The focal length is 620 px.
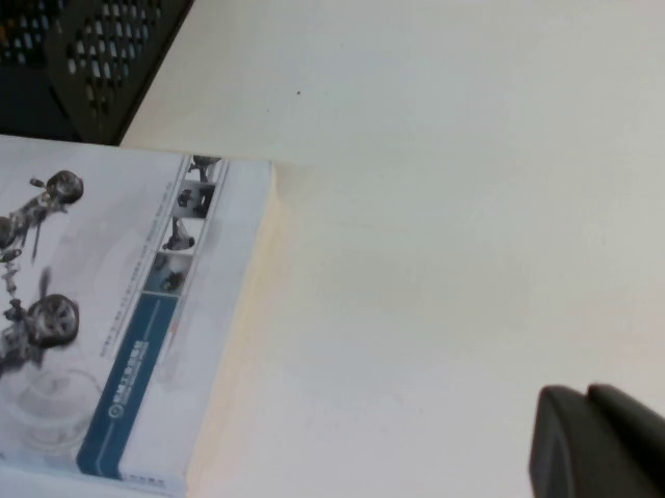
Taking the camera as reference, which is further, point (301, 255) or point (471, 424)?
point (301, 255)

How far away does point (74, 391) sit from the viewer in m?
0.311

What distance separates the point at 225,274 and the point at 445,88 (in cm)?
22.3

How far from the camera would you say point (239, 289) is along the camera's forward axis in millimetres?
339

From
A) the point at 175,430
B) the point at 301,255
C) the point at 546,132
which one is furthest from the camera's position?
the point at 546,132

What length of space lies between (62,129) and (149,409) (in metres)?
0.194

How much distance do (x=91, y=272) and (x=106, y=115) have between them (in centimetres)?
12.9

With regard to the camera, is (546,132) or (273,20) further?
(273,20)

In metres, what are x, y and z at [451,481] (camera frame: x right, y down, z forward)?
(0.061, 0.108, 0.301)

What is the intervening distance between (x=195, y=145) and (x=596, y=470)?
0.390 m

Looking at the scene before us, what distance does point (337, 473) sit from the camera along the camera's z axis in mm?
307

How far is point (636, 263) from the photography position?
1.195 feet

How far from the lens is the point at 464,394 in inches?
12.79

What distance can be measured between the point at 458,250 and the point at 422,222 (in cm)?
3.0

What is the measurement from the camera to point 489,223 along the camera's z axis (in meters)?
0.385

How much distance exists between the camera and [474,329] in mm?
346

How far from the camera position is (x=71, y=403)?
1.009 feet

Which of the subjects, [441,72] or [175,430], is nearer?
[175,430]

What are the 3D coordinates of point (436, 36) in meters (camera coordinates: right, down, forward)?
(0.088, -0.172, 0.489)

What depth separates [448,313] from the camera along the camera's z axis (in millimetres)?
352

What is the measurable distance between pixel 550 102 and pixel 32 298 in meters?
0.356

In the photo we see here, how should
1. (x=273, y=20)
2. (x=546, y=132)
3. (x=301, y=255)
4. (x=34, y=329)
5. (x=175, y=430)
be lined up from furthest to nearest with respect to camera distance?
(x=273, y=20)
(x=546, y=132)
(x=301, y=255)
(x=34, y=329)
(x=175, y=430)

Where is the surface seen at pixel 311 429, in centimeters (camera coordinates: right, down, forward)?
(-0.6, 8.8, 32.0)
